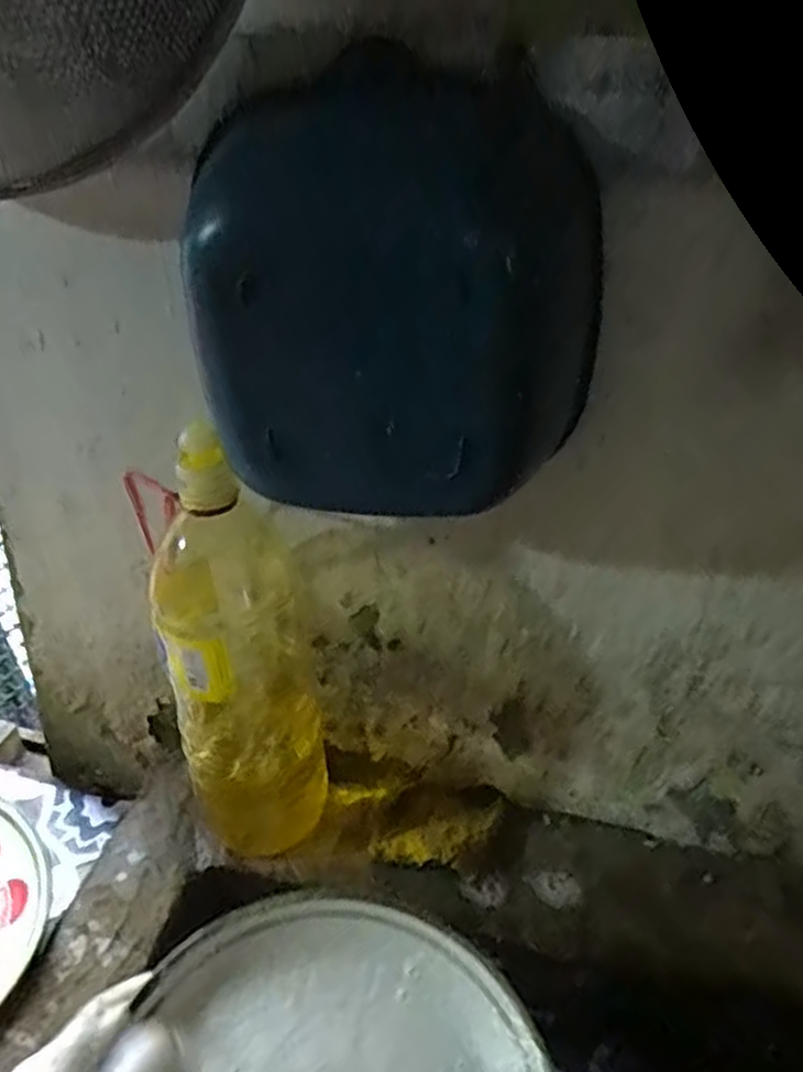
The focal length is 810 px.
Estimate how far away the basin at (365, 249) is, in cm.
37.6
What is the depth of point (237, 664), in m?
0.46
